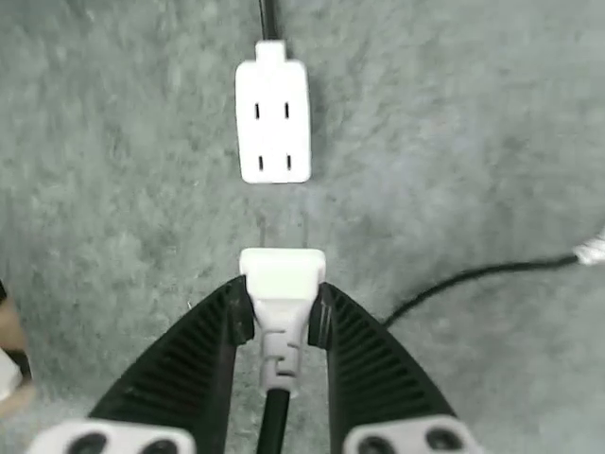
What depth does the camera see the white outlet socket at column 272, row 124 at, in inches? Approximately 6.8in
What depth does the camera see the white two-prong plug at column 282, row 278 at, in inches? Approximately 4.9in
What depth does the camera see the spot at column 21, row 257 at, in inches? Approximately 8.6in
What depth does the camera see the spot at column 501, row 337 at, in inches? Approximately 9.6in
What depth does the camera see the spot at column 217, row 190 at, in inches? Approximately 8.1in
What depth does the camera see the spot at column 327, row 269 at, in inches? Approximately 8.8in
